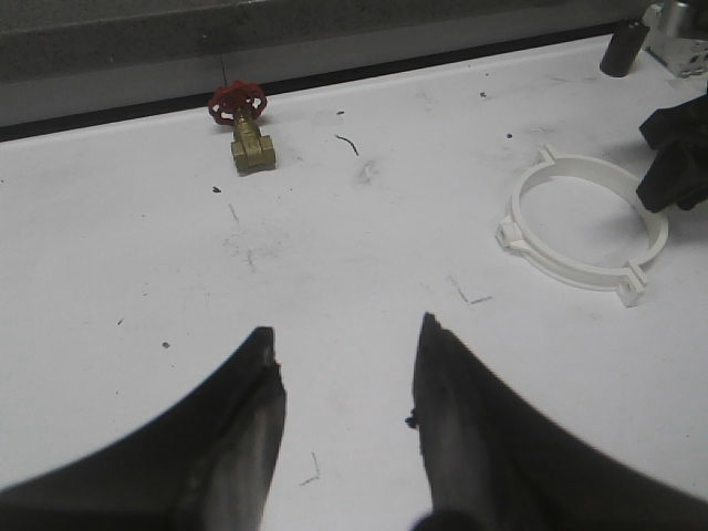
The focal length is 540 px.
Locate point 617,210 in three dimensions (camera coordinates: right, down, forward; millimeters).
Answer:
(216, -25, 450)

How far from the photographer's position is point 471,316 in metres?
0.380

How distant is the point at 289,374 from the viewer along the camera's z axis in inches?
13.74

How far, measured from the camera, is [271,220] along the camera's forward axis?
43.1 cm

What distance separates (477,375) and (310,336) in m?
0.277

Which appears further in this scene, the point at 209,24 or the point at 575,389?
the point at 209,24

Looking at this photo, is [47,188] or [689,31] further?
[47,188]

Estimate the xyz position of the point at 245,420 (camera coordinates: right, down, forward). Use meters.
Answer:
(-0.018, 0.029, 0.088)

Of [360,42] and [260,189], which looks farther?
[360,42]

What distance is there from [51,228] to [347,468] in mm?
286

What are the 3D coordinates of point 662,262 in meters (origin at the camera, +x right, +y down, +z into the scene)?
(0.234, 0.017, 0.416)

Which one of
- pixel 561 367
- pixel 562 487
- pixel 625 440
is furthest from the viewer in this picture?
pixel 561 367

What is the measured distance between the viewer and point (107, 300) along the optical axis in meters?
0.378

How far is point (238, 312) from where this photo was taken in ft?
1.236

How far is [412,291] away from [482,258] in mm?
64

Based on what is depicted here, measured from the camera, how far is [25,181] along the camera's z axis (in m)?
0.446

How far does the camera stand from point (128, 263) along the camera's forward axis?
39.9 cm

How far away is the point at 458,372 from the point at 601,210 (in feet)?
1.307

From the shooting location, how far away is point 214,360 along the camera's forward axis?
354 mm

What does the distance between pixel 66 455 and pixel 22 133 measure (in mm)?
302

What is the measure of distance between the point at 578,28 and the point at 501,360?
0.438 metres

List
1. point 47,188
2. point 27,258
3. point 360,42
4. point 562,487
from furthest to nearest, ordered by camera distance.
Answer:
point 360,42 → point 47,188 → point 27,258 → point 562,487

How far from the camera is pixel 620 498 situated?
62mm
